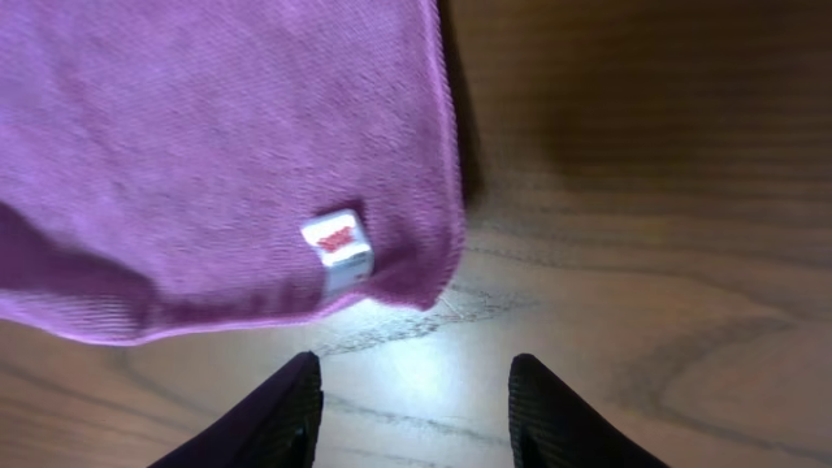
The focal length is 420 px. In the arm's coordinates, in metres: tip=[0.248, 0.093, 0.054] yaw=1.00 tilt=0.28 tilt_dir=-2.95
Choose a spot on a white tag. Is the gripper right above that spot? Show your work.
White tag: at (333, 232)
Spot straight below the gripper: (446, 288)
Gap right in the picture ≈ -0.043 m
Gap up in the picture ≈ 0.019 m
Picture right, in the arm's axes = (cos(yaw), sin(yaw)) = (cos(1.00), sin(1.00)) = (0.540, 0.841)
Picture up, in the arm's axes = (-sin(yaw), cos(yaw)) = (-0.841, 0.540)
Move = gap right * picture right + gap up * picture up = -0.043 * (0.540, 0.841) + 0.019 * (-0.841, 0.540) = (-0.039, -0.026) m
New position = tip + move = (0.248, 0.093) + (-0.039, -0.026) = (0.209, 0.067) m
Length of the move = sqrt((-0.039)^2 + (-0.026)^2) = 0.047 m
Lined up (within 0.02 m)? 0.047 >= 0.02, so no
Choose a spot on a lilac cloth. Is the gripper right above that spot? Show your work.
Lilac cloth: at (212, 118)
Spot straight below the gripper: (446, 288)
Gap right in the picture ≈ -0.091 m
Gap up in the picture ≈ 0.060 m
Picture right, in the arm's axes = (cos(yaw), sin(yaw)) = (cos(1.00), sin(1.00)) = (0.540, 0.841)
Picture up, in the arm's axes = (-sin(yaw), cos(yaw)) = (-0.841, 0.540)
Move = gap right * picture right + gap up * picture up = -0.091 * (0.540, 0.841) + 0.060 * (-0.841, 0.540) = (-0.100, -0.044) m
New position = tip + move = (0.248, 0.093) + (-0.100, -0.044) = (0.148, 0.049) m
Length of the move = sqrt((-0.100)^2 + (-0.044)^2) = 0.109 m
Lined up (within 0.02 m)? 0.109 >= 0.02, so no
